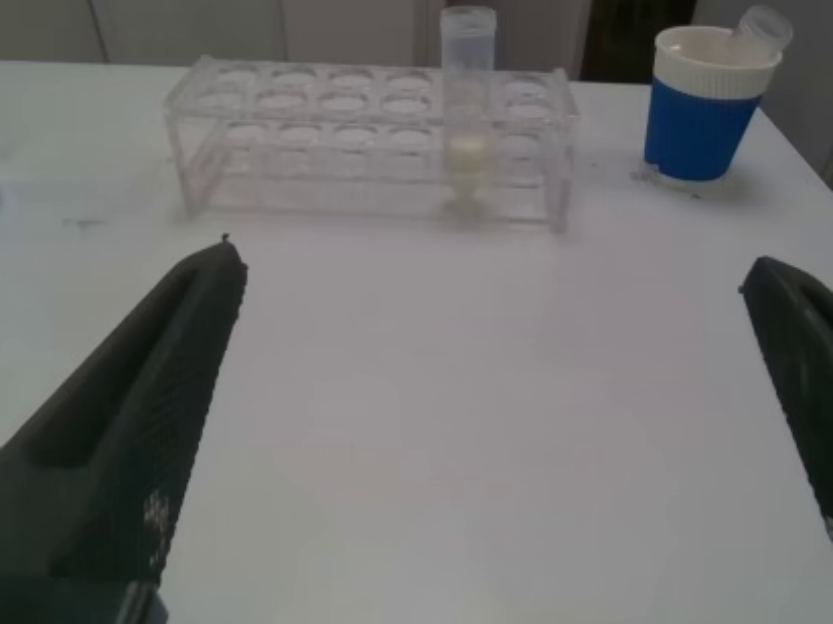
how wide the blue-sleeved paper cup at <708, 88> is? 64 millimetres
